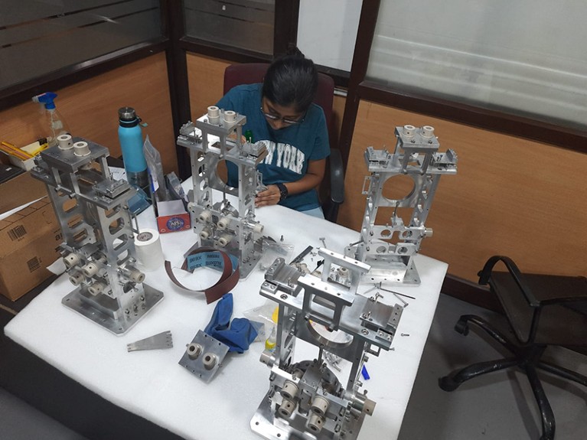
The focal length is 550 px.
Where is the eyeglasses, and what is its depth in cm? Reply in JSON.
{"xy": [282, 118], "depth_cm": 164.1}
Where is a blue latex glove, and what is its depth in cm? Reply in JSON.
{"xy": [235, 328], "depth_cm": 128.5}
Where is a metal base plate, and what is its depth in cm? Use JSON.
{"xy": [108, 318], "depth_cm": 131.5}
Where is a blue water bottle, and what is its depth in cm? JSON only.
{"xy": [132, 147], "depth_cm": 178.9}
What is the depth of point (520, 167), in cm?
184.6
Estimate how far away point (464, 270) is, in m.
2.150
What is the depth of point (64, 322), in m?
1.311
